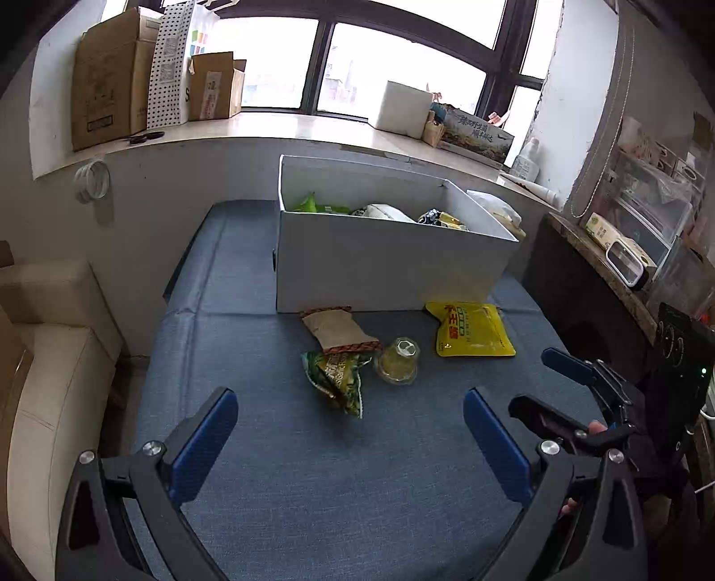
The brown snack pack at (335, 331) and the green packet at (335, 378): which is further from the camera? It would be the brown snack pack.
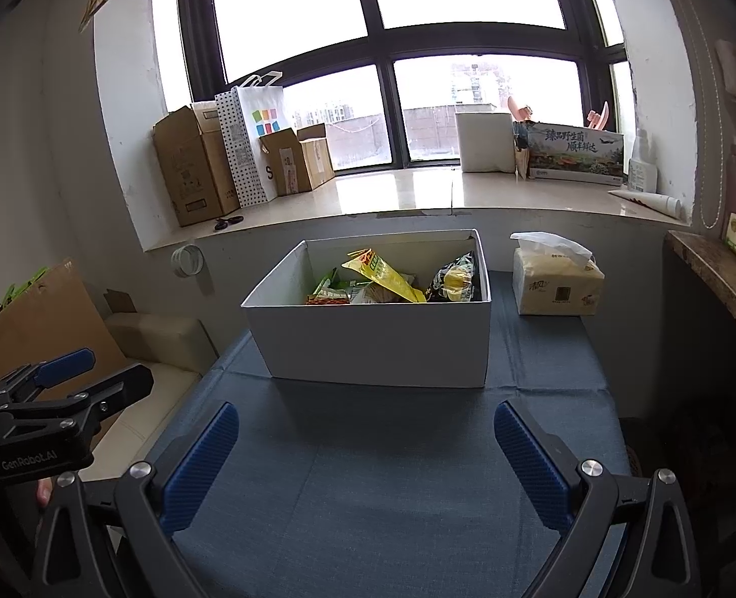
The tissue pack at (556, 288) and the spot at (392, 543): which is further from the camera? It would be the tissue pack at (556, 288).
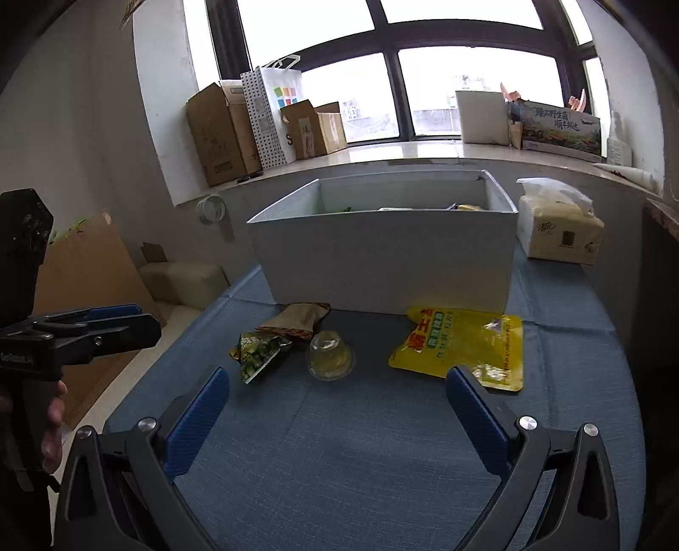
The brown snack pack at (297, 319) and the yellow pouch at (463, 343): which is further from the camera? It would be the brown snack pack.
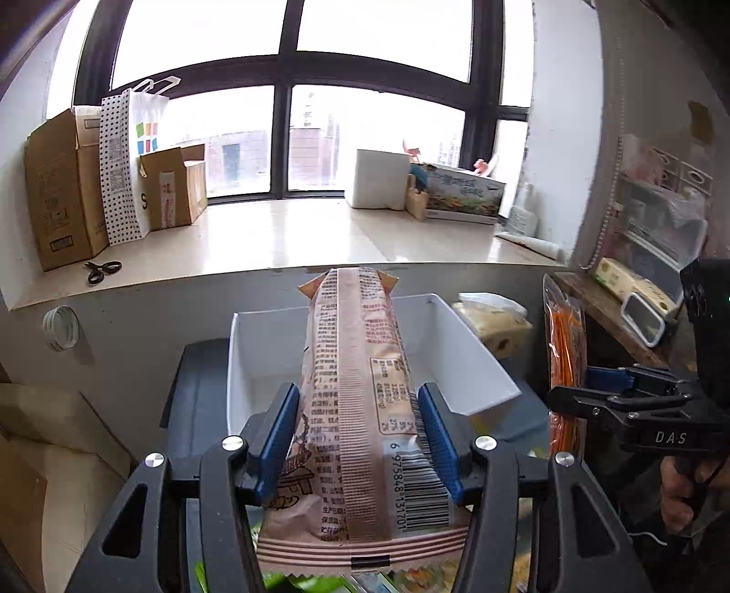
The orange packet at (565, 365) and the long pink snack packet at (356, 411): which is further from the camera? It would be the orange packet.
